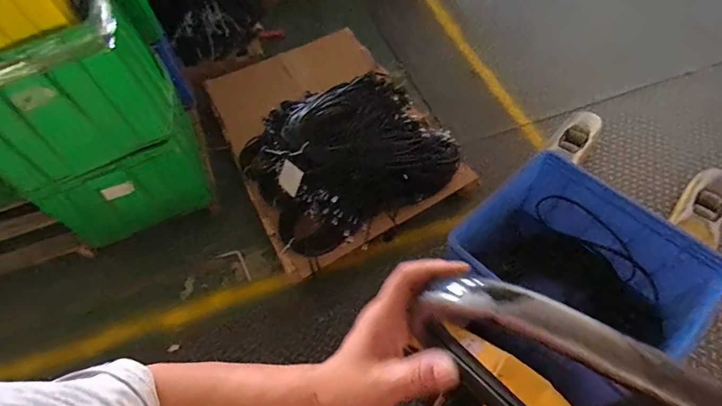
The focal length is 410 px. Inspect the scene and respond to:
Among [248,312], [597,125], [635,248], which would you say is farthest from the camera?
[597,125]

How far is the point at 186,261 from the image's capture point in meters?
1.521

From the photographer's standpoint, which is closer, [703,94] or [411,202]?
[411,202]

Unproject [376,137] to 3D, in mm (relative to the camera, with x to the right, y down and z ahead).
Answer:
(55, -231, 1427)

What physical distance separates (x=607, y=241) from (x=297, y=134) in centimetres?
110.1

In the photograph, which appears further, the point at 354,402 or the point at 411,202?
the point at 411,202

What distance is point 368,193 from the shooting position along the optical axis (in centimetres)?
146.0

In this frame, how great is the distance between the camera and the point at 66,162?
1194 mm

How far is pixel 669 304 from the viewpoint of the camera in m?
1.229

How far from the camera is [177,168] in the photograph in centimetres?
136.5

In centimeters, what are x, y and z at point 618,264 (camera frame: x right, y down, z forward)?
(84.2, 20.2, 132.2)

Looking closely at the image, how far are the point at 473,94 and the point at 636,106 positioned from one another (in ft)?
2.388

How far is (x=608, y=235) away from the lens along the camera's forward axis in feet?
4.338

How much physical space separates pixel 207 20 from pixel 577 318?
2.133m

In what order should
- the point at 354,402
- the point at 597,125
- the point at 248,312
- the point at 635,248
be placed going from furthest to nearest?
the point at 597,125 → the point at 248,312 → the point at 635,248 → the point at 354,402

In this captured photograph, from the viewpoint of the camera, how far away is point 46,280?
1.485 meters

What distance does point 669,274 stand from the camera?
122.3 centimetres

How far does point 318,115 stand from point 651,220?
1.122 meters

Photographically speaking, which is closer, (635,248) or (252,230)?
(635,248)

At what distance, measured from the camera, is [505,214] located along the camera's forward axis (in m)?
1.440

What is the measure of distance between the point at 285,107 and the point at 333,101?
0.190m

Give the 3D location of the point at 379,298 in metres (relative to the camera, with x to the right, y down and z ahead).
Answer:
(0.015, 0.077, 0.326)

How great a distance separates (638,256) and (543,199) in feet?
1.079
